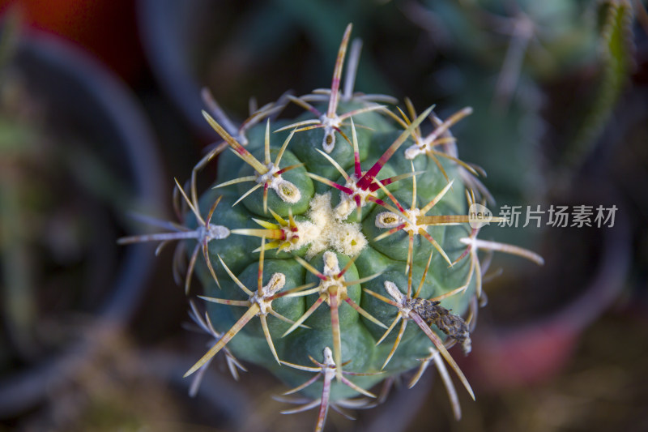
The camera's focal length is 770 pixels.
<question>Jaw opening for the cactus crown @ (334,245) in mm?</question>
<answer>79</answer>
